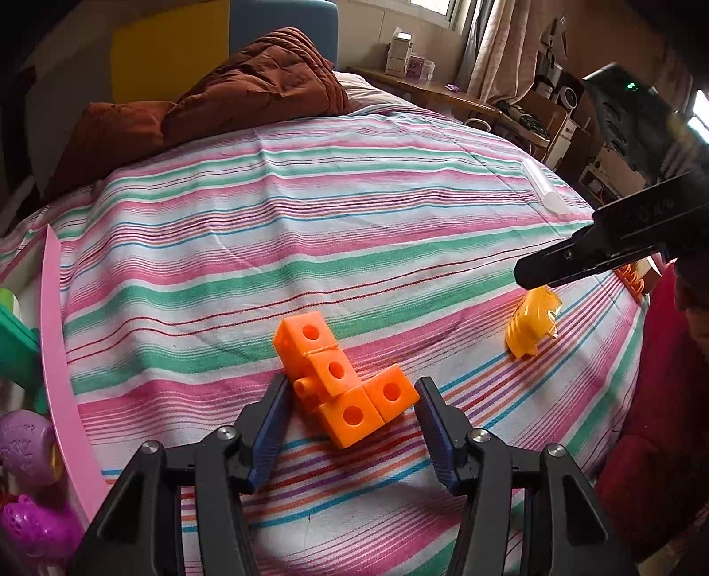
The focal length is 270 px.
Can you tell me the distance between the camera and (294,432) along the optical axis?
109 mm

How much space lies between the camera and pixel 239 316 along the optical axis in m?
0.14

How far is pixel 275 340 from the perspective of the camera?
119 millimetres

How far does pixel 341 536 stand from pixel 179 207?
0.838 ft

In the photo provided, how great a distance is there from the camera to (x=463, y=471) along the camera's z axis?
65 mm

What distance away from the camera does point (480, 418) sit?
0.13 metres

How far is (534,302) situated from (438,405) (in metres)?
0.11

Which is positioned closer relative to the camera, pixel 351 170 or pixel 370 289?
pixel 370 289

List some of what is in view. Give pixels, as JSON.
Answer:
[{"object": "brown quilt", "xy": [248, 84]}, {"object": "pink strip", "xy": [62, 355]}]

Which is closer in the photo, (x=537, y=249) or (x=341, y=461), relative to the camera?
(x=341, y=461)

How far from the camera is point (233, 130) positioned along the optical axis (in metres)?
0.29

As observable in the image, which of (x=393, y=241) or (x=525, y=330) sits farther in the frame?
(x=393, y=241)

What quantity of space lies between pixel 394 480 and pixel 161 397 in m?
0.11

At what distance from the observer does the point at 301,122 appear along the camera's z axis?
33.3cm

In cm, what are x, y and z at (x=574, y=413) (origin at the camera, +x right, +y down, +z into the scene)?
(15.3, 7.1, 13.0)

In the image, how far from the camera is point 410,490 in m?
0.10

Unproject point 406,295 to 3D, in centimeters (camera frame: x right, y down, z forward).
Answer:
(3.4, -0.9, 16.9)

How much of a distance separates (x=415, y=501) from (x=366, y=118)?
0.48 metres
